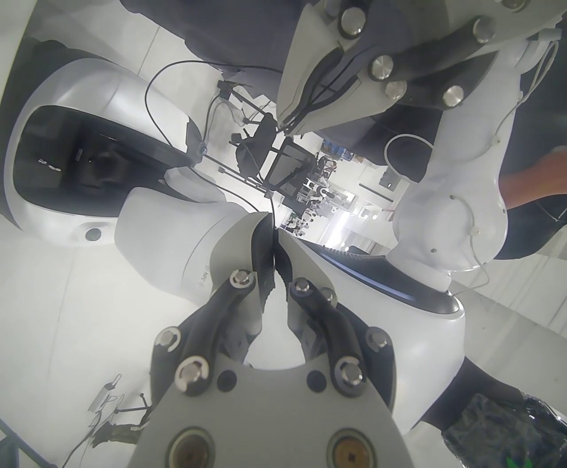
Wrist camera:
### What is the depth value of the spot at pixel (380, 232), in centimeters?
421.0 cm

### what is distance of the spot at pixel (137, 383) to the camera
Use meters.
2.479 m

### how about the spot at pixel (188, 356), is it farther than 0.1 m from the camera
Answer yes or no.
No

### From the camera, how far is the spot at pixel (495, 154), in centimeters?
24.3 cm

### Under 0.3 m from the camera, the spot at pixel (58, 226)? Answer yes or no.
No

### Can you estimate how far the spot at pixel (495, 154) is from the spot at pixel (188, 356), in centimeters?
37.5 cm

